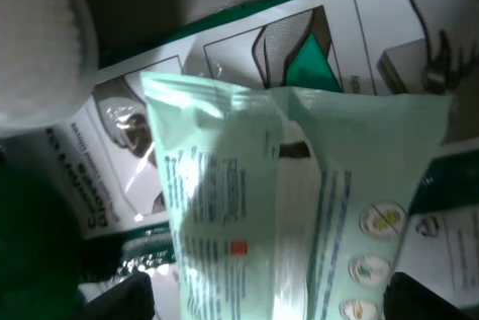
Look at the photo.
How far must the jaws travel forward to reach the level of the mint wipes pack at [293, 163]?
11 millimetres
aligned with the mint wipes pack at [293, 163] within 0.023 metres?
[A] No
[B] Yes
[A] No
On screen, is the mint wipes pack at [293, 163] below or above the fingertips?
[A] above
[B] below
[A] above
